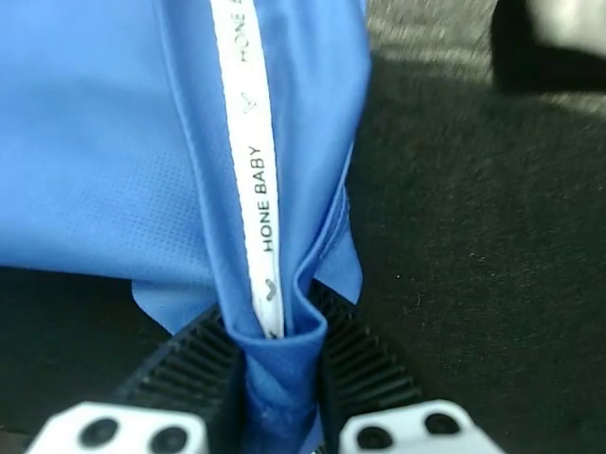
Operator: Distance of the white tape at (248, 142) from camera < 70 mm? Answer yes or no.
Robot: no
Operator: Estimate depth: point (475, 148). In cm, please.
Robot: 18.7 cm
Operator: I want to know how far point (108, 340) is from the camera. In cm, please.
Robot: 24.1 cm
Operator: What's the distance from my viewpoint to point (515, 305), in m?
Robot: 0.219 m
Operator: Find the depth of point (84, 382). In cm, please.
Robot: 25.4 cm
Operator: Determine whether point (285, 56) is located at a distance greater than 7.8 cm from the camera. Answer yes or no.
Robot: yes
